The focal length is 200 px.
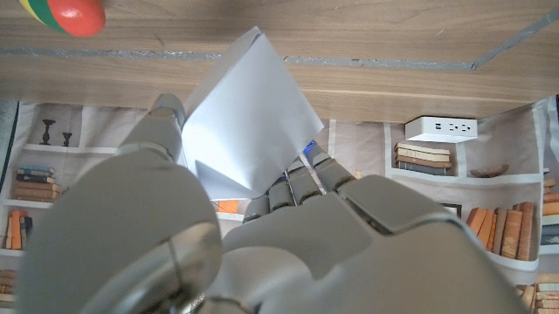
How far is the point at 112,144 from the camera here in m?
0.602

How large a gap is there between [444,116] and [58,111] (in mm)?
1119

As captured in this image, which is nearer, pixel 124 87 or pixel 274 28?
pixel 274 28

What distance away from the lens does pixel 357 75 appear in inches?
13.86

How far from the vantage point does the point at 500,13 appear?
220 millimetres

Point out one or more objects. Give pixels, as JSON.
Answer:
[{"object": "white carton", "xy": [244, 122]}]

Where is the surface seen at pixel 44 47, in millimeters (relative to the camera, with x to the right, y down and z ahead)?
(-398, -181, 339)

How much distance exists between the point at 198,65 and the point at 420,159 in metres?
0.603

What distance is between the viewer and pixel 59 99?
0.572m

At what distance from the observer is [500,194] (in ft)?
1.575

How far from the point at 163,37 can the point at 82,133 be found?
540mm

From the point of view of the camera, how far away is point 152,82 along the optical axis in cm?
43.3

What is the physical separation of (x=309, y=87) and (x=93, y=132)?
66.6cm

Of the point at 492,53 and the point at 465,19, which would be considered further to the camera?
the point at 492,53

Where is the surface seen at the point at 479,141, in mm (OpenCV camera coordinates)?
(538, -48, 517)

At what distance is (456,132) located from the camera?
1.615 feet

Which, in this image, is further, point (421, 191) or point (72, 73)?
point (421, 191)

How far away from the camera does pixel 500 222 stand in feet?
1.541
